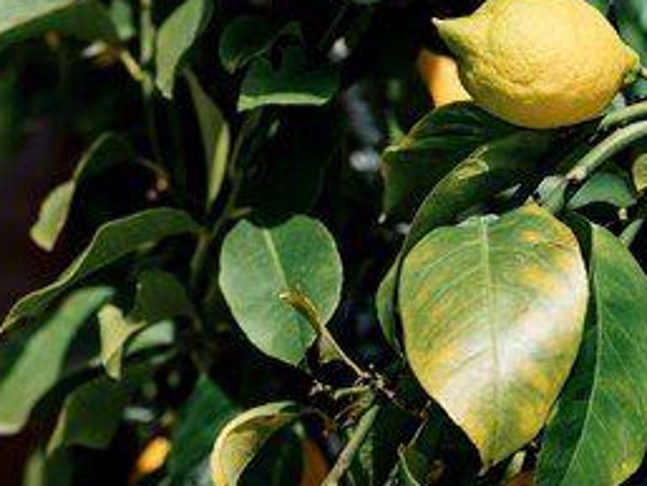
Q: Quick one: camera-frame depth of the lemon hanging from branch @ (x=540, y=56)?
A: Roughly 101.8 cm
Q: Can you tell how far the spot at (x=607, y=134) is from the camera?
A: Roughly 108.4 cm
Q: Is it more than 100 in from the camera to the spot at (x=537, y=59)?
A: No
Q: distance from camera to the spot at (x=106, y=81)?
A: Roughly 160.2 cm
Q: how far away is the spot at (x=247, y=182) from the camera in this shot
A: Roughly 125.2 cm
